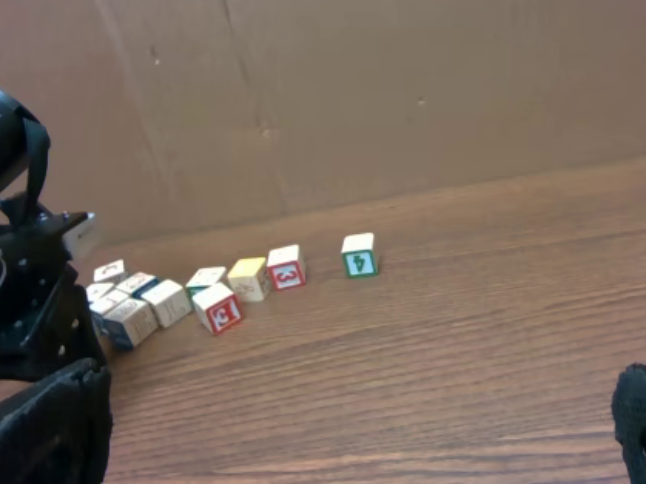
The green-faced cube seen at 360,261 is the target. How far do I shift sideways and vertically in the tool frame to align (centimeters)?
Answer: Left by 1.7 centimeters and down by 17.6 centimeters.
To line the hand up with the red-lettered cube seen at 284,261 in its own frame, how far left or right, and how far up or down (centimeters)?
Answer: Left by 8.9 centimeters and down by 17.8 centimeters.
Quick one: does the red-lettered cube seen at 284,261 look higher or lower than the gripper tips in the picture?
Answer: Higher.
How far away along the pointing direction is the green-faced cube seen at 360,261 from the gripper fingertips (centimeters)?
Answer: About 34.0 centimeters.
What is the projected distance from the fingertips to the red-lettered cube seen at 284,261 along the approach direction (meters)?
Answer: About 0.342 meters.
